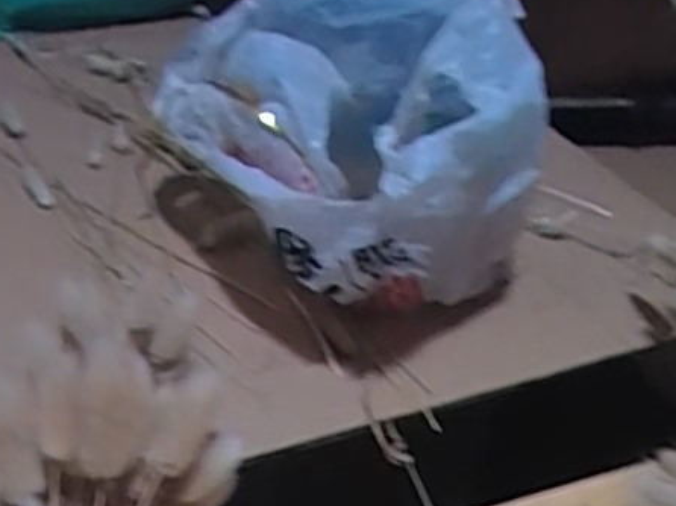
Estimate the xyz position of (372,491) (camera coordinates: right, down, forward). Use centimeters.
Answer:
(2.1, 14.7, 53.6)

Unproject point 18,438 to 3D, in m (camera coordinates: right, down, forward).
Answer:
(-0.129, 0.075, 0.357)

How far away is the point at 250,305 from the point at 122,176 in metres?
0.18

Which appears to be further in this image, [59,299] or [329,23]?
[329,23]

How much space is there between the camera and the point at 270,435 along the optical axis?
19.05 inches

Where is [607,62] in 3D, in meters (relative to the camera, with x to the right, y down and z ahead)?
(0.337, -0.238, 1.092)

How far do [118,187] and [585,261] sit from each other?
0.37 meters

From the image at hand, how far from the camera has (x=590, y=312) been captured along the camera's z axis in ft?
2.09

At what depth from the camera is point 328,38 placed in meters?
0.62

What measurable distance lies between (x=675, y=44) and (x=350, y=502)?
0.81m

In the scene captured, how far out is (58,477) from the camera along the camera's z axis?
354 millimetres

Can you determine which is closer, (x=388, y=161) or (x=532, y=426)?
(x=388, y=161)

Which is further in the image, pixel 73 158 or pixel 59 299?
pixel 73 158

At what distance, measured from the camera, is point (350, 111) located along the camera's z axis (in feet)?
2.07

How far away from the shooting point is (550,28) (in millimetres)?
1029

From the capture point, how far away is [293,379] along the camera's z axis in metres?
0.54

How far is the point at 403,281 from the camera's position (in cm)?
58.7

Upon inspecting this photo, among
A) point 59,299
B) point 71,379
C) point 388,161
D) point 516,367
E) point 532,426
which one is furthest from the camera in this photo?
point 532,426

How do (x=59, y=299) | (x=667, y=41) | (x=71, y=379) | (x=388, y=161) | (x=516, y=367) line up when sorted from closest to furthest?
1. (x=71, y=379)
2. (x=59, y=299)
3. (x=388, y=161)
4. (x=516, y=367)
5. (x=667, y=41)

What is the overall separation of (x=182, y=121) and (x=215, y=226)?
0.09 m

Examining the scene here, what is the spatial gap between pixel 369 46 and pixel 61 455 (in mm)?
405

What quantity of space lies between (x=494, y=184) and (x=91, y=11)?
0.56 metres

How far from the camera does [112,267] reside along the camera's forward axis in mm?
609
